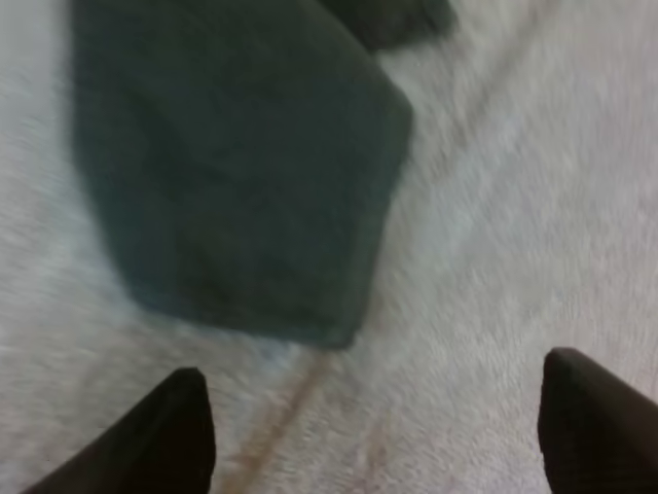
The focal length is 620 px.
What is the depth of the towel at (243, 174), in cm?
24.5
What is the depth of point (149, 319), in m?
0.237
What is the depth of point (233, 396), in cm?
23.5
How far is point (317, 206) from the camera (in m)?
0.252
